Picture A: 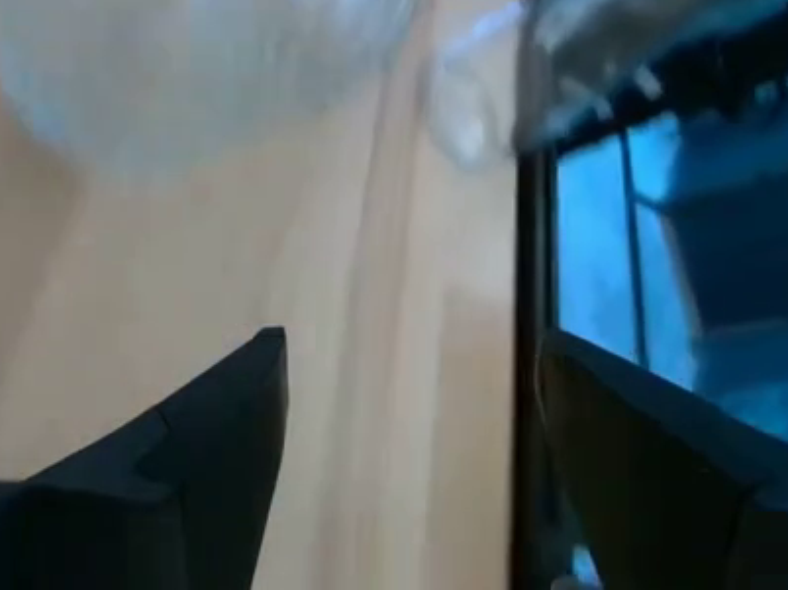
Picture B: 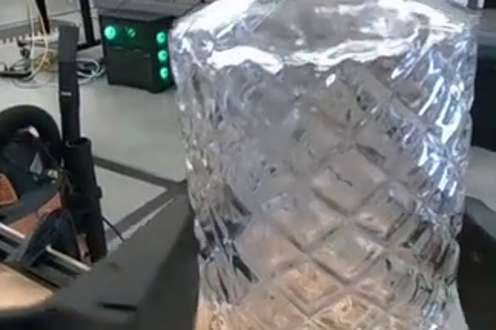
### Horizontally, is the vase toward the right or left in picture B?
right

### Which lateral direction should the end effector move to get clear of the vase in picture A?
right

